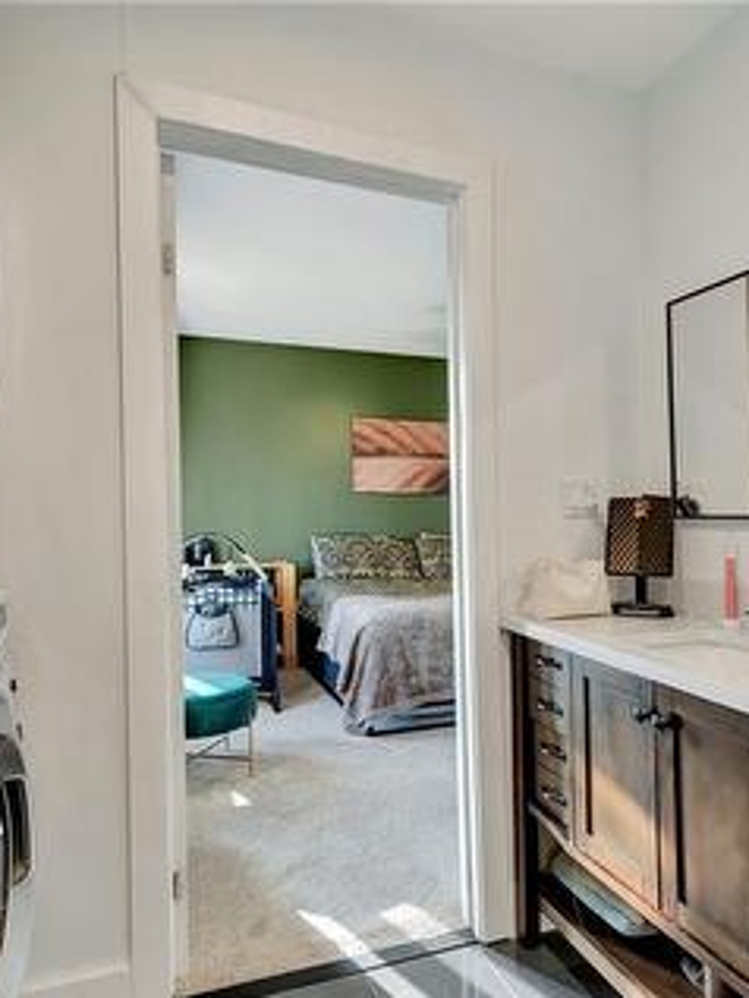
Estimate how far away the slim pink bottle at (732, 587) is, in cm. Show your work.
Endpoints: (732, 550), (731, 624)
True span ≈ 20.4 cm
Span in the image = √((732 − 731)² + (624 − 550)²) = 74 px
Focal length ≈ 730 px
Depth = focal length × true span ÷ span in the image = 730 × 20.4 ÷ 74 = 201.2 cm
